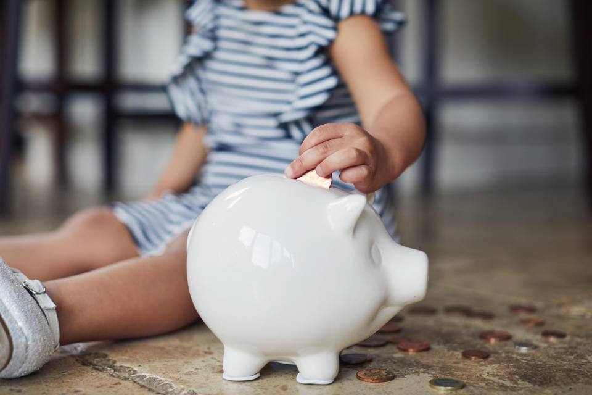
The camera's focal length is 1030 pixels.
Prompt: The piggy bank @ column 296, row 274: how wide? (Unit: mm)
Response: around 113 mm

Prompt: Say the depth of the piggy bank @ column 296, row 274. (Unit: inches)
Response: around 22.5 in

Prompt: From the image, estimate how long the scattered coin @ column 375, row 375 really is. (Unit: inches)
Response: around 0.9 in

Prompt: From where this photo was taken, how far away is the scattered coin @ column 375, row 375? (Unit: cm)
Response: around 62.0 cm

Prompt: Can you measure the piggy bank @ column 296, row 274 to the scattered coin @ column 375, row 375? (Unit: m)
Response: around 0.094 m

